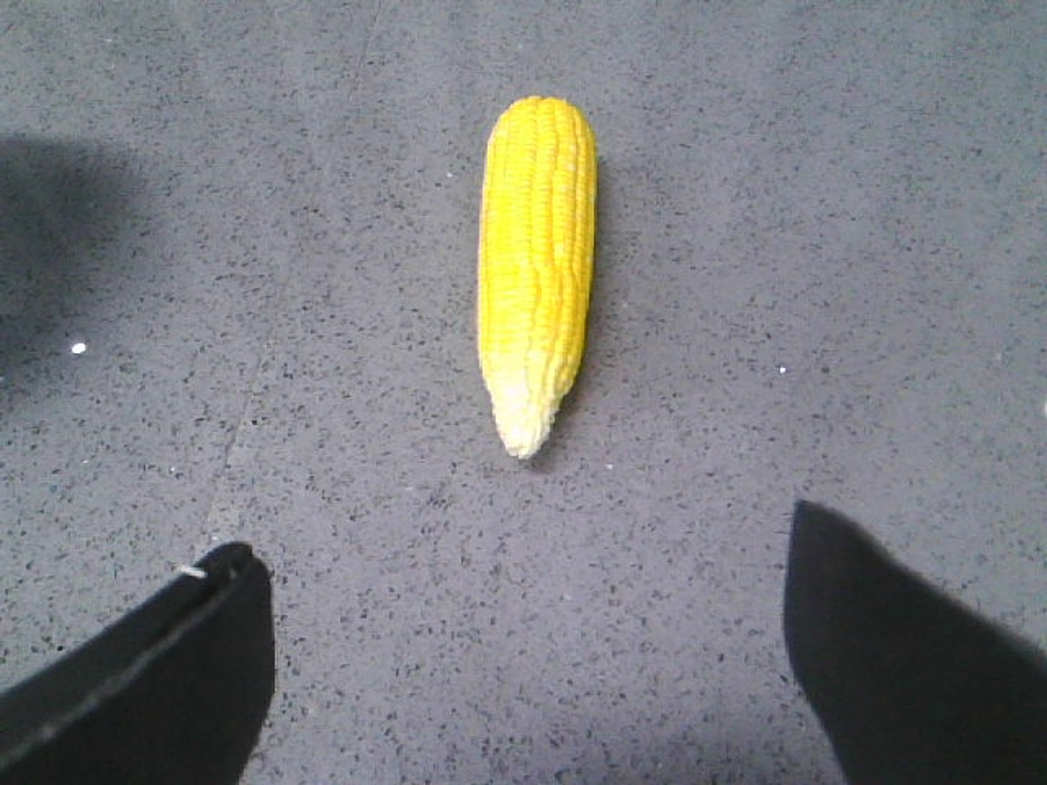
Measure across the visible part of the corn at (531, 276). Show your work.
True size ~ 4.5 cm
Edge pixels: (479, 274), (590, 280)
Size in pixels = sqrt((590 - 479)**2 + (280 - 274)**2) = 111 px
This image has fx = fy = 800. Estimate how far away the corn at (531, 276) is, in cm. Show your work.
Depth = focal length * true size / size in pixels = 800 * 4.5 / 111 = 32.4 cm
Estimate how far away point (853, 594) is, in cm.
9.7
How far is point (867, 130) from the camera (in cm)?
43.0
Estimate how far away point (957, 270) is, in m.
0.370
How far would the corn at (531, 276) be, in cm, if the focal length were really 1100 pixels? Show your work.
Depth = focal length * true size / size in pixels = 1100 * 4.5 / 111 = 44.6 cm
